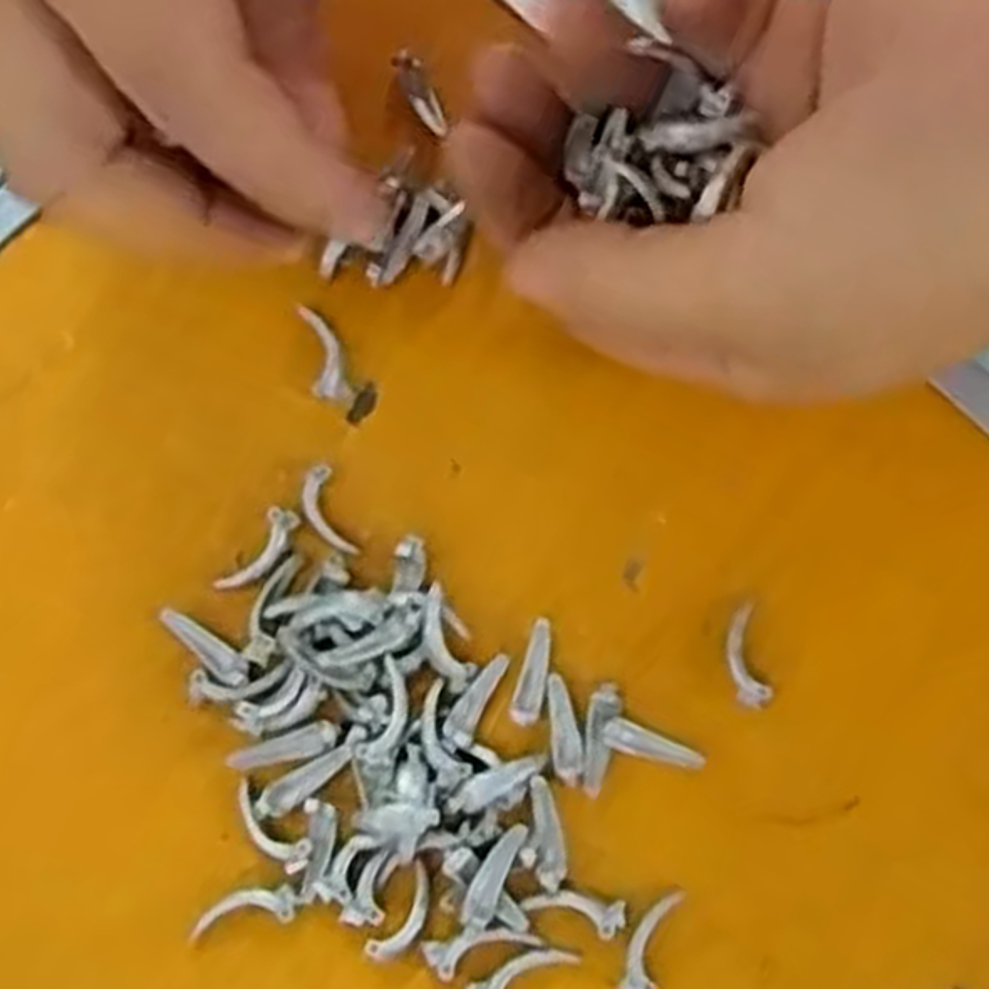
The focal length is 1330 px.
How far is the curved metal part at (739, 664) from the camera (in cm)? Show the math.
Edge pixels: (735, 609), (759, 709)
True size ≈ 2.0 cm
Apparent size = √((759 − 735)² + (709 − 609)²) = 103 px
Distance = focal length × true size / apparent size = 1330 × 2.0 / 103 = 25.8 cm
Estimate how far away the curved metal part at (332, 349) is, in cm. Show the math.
Edge pixels: (317, 310), (335, 404)
True size ≈ 1.9 cm
Apparent size = √((335 − 317)² + (404 − 310)²) = 96 px
Distance = focal length × true size / apparent size = 1330 × 1.9 / 96 = 26.3 cm
